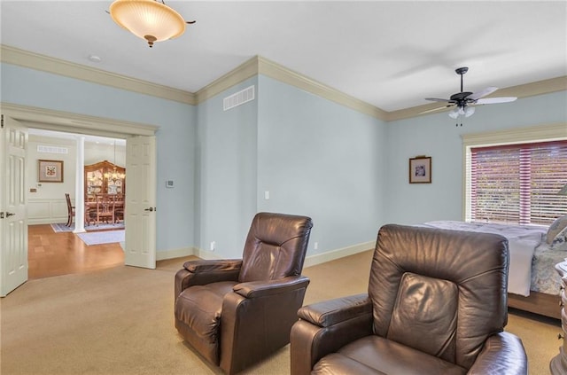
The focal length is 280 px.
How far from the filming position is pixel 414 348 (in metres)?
1.46

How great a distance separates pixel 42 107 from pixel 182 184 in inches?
83.6

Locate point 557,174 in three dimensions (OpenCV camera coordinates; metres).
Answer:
(4.26, -0.21, 4.37)

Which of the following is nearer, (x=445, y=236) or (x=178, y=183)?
(x=445, y=236)

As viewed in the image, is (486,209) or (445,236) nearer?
(445,236)

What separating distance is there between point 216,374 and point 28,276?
3590 mm

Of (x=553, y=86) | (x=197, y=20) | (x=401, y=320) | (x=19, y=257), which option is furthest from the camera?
(x=553, y=86)

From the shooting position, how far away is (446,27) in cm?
301

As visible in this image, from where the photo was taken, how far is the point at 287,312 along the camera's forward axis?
2066mm

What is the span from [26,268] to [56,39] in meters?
2.88

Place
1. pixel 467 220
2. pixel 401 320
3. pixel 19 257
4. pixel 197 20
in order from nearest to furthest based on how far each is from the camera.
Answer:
pixel 401 320
pixel 197 20
pixel 19 257
pixel 467 220

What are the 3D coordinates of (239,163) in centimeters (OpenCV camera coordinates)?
(-64, -35, 412)

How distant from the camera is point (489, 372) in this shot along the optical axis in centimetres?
103

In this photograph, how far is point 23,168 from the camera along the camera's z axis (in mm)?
3631

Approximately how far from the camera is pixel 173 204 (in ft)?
16.0

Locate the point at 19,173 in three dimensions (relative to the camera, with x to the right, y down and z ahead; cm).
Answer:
(-332, -18, 354)

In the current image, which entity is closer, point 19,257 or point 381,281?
point 381,281

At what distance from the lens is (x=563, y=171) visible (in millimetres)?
4320

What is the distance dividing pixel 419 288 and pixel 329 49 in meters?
2.98

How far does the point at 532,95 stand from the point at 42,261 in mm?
8344

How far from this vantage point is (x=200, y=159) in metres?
4.95

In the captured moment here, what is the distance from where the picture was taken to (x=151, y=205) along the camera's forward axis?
4363 millimetres

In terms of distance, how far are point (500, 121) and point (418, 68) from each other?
200cm
